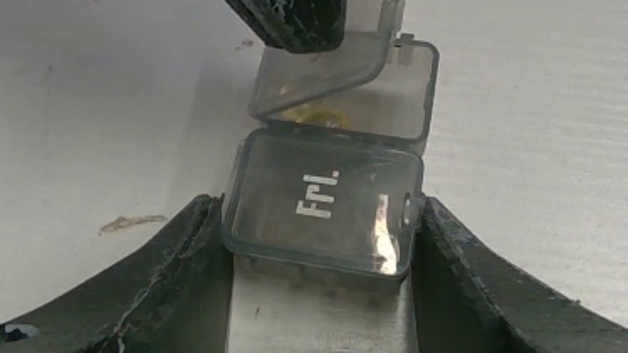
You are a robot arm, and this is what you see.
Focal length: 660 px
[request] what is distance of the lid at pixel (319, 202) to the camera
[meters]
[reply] 0.133 m
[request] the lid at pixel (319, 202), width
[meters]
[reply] 0.027 m
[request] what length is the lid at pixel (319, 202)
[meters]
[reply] 0.039 m
